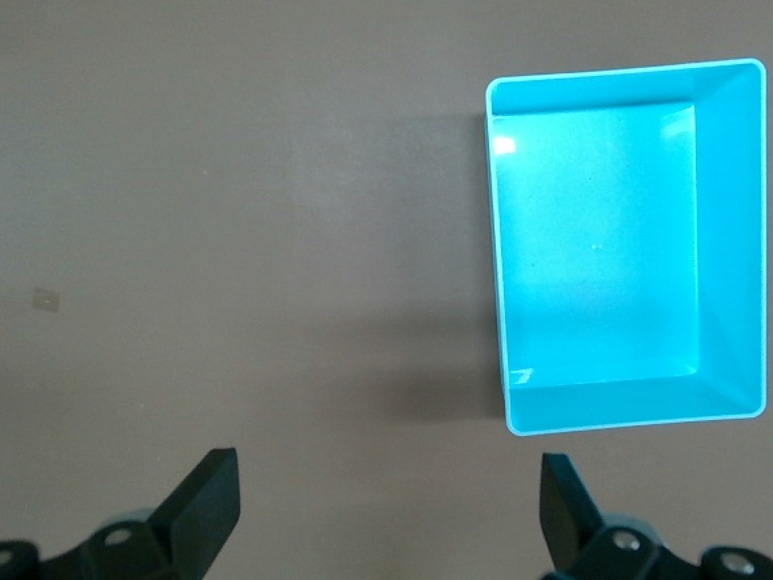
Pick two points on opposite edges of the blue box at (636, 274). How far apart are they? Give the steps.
Actual size ≈ 31.9 cm
Opposite edges: (623, 71), (646, 425)
Size in pixels = √((646 - 623)² + (425 - 71)²) = 355 px
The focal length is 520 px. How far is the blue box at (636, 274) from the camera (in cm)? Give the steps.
Distance = focal length · actual size / size in pixels = 520 · 31.9 / 355 = 46.7 cm
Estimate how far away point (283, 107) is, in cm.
53.4
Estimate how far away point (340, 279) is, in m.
0.556
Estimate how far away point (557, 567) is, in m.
0.127
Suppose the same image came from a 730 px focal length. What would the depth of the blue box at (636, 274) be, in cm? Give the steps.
Distance = focal length · actual size / size in pixels = 730 · 31.9 / 355 = 65.6 cm
